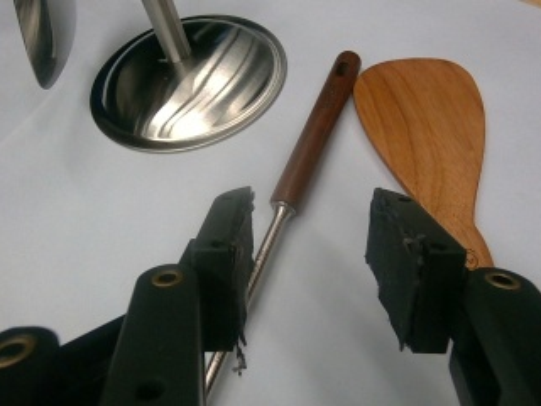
In terms of distance to the camera, which is greater: the spot at pixel (53,281) or the spot at pixel (411,335)?
=> The spot at pixel (53,281).
What depth would a depth sensor at the camera report for the spot at pixel (359,298)?
=> ~17.6cm.
Tell me how far into the scene the spot at pixel (38,190) sits, measured from the camera.
=> ~23.8cm.
Determine whether the spot at pixel (306,71) is positioned at a distance of less than 40cm from the camera. Return a boolean.
=> True
i need the depth for the spot at pixel (342,313)
=> ~17.3cm.
Straight-line distance, the spot at pixel (38,190) to the spot at pixel (411,335)?
=> ~24.4cm.
What distance is the spot at pixel (286,235) from the camera at?
=> ~19.8cm.
